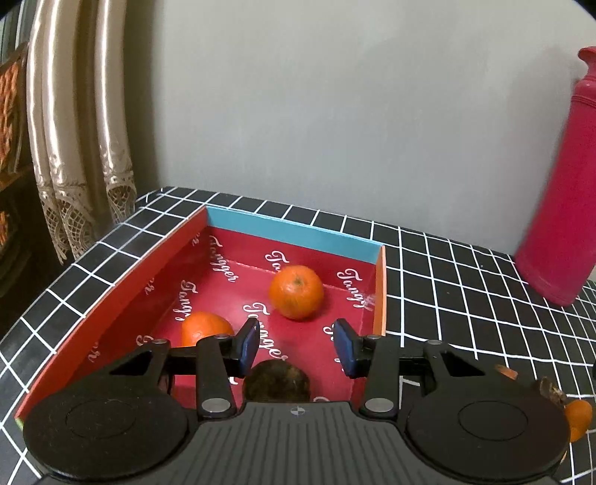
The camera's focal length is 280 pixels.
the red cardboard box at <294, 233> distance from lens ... 24.4 centimeters
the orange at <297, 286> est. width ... 4.4 centimeters
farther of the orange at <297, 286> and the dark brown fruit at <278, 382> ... the orange
